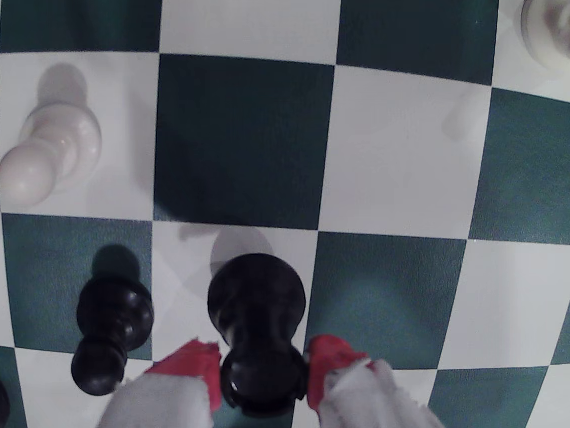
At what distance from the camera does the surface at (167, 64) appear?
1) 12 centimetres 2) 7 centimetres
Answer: 1)
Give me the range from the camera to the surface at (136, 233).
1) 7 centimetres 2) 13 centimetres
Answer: 2)
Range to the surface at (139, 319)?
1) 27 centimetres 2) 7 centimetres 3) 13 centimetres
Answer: 3)
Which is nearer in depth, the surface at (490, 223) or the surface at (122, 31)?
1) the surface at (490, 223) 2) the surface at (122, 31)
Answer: 2)
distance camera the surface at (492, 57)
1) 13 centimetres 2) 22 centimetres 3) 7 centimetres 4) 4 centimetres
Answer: 1)
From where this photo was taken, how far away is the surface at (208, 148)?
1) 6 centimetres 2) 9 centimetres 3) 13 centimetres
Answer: 3)
